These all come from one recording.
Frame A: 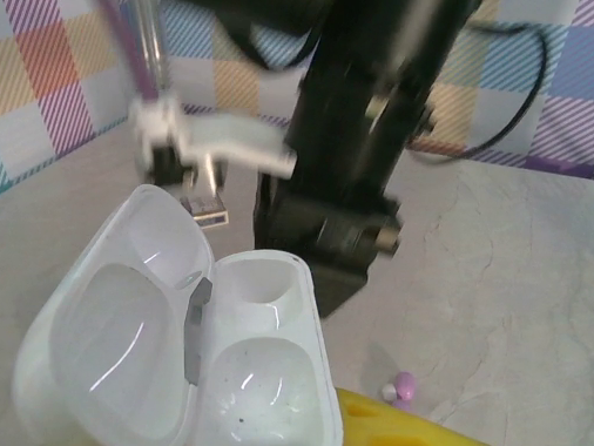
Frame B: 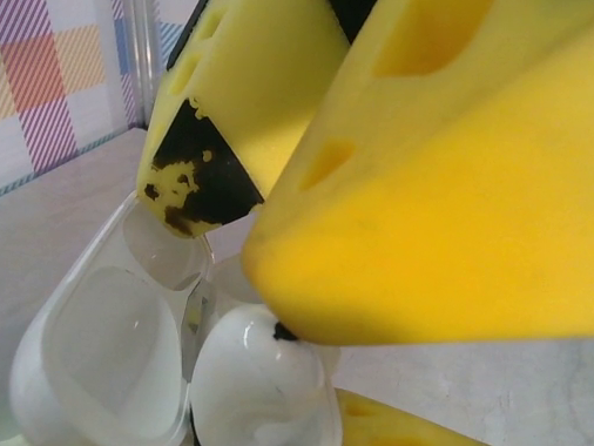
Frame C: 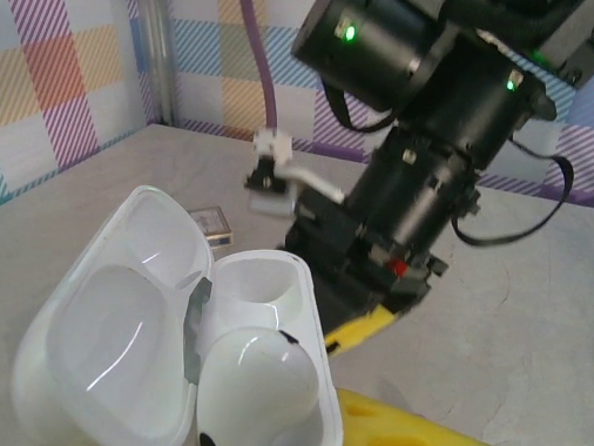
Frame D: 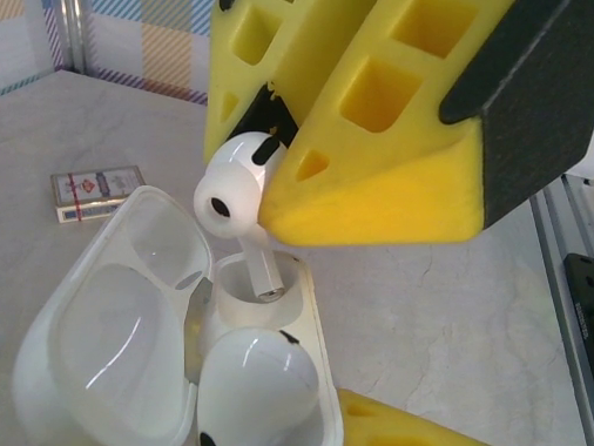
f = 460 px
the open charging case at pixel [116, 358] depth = 2 inches
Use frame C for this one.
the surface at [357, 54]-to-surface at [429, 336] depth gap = 7 inches
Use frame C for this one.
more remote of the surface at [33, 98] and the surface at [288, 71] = the surface at [288, 71]
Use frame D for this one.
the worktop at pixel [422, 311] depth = 16 inches
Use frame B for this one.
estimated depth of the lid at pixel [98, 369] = 2 inches
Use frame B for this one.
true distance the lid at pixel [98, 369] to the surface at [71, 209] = 22 inches
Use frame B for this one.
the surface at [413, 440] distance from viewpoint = 3 inches
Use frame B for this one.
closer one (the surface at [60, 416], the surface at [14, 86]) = the surface at [60, 416]
